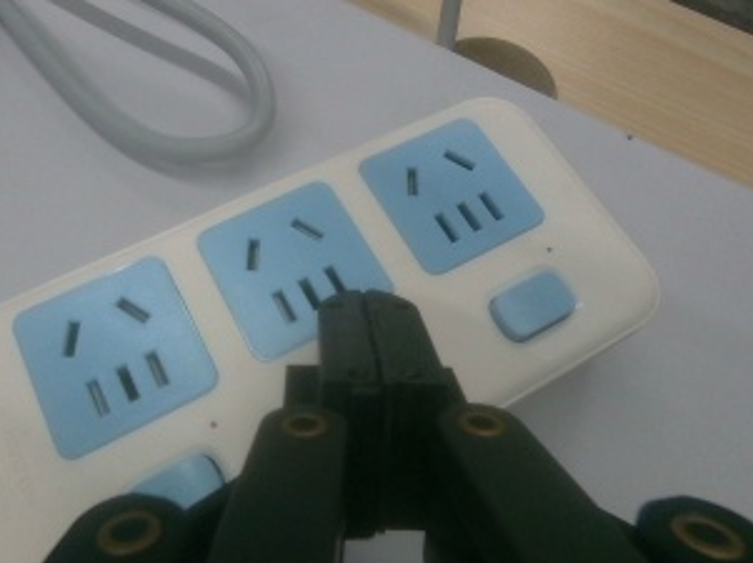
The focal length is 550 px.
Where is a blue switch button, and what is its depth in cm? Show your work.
Position in the image: (534, 306)
Edges: (520, 284), (546, 329)
Apparent span = sqrt((546 - 520)^2 + (329 - 284)^2) = 52 px
Actual span: about 1.1 cm
Depth = focal length * actual span / apparent span = 550 * 1.1 / 52 = 11.6 cm
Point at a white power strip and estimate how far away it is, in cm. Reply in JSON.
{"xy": [113, 376], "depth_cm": 11.0}
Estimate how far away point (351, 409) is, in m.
0.08
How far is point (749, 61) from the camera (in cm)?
22.0
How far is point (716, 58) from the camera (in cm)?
22.0
